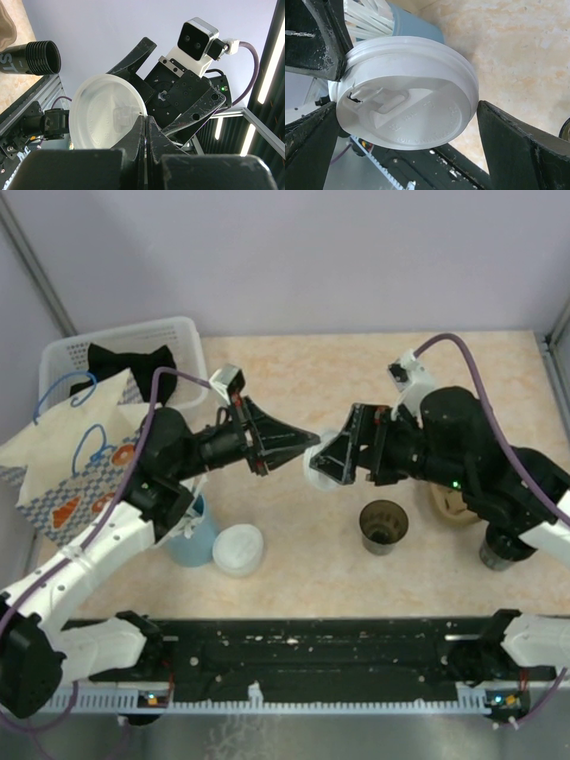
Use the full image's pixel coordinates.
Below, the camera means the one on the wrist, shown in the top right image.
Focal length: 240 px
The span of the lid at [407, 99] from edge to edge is nine centimetres.
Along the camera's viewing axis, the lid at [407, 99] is fourteen centimetres out.
